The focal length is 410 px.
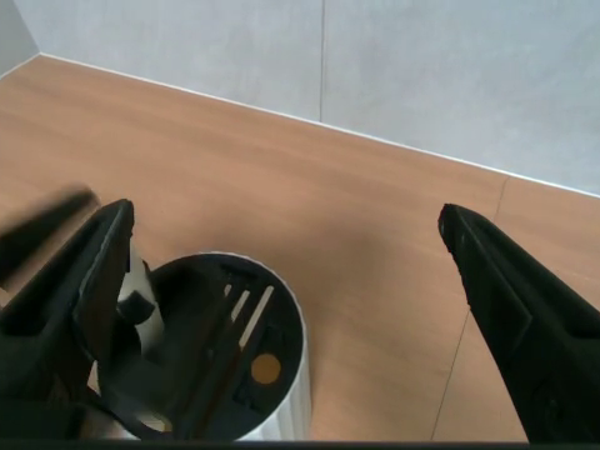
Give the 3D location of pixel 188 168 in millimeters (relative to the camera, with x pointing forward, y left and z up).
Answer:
(737, 209, 105)

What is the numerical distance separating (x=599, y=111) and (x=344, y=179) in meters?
0.342

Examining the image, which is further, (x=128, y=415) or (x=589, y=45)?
(x=589, y=45)

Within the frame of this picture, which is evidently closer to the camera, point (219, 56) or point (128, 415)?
point (128, 415)

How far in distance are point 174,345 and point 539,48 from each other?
0.542 m

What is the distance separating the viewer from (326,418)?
17.54 inches

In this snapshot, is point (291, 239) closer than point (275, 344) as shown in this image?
No

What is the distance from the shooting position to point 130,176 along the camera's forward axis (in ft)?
2.381

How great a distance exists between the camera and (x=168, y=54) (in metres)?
0.802

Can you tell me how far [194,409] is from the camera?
26.0 centimetres

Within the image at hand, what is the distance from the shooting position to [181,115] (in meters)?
0.815

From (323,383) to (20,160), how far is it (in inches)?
28.97

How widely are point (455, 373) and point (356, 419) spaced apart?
0.128 meters

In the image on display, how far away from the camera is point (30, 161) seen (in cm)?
76.6

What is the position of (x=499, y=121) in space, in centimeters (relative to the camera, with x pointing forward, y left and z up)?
(61.0, -28.3, 14.8)

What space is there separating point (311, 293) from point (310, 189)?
20.2cm

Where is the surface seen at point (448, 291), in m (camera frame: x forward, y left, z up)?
(0.552, -0.191, -0.087)

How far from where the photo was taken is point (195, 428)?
0.252 metres

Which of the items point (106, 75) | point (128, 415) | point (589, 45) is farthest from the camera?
point (106, 75)

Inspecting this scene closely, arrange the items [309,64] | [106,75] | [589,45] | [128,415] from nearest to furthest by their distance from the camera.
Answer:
[128,415]
[589,45]
[309,64]
[106,75]

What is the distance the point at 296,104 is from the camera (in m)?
0.749

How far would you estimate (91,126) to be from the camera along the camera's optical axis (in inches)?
32.50

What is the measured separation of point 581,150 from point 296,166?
0.409 metres
